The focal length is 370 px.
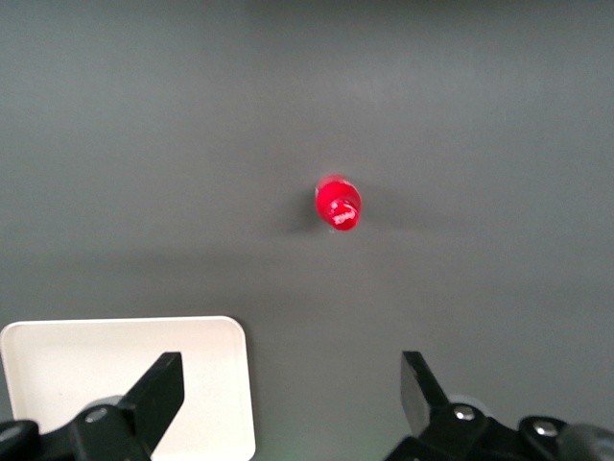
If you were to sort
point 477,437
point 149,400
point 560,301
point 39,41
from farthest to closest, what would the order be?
point 560,301
point 39,41
point 149,400
point 477,437

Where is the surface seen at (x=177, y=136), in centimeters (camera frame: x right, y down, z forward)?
(-18.3, -12.9, 50.6)

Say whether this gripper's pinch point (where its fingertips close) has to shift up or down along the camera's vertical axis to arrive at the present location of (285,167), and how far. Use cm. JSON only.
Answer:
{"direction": "up", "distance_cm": 14.2}

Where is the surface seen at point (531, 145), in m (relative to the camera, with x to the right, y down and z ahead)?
(0.309, -0.120, 0.513)

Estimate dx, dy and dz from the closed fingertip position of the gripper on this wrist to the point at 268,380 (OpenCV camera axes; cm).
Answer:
(-5.9, 18.3, 42.8)

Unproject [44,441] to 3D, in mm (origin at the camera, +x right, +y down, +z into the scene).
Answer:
(-71, 56, 98)

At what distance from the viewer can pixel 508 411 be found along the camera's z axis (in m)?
0.596

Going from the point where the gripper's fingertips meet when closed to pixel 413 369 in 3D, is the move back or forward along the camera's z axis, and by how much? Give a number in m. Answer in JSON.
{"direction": "back", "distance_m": 0.032}

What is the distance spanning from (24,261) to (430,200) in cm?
60.0

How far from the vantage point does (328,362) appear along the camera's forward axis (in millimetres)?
578

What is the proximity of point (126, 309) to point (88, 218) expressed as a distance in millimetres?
146

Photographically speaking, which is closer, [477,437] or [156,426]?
[477,437]

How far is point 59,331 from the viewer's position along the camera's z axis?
0.560 m

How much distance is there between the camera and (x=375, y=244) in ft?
1.772

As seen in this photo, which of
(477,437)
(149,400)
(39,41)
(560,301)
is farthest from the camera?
(560,301)

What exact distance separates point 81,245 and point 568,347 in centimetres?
75.8

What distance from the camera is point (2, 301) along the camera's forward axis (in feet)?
1.810

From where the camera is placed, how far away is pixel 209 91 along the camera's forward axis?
19.46 inches

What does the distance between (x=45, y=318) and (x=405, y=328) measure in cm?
55.0

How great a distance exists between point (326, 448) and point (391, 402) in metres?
0.134

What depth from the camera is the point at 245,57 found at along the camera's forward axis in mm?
486

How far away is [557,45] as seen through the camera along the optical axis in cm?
48.6

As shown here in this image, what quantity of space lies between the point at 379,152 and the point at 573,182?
0.283m

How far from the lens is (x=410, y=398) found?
123 mm

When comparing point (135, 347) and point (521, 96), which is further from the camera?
point (135, 347)

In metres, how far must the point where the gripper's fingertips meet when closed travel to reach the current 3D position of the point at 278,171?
0.389
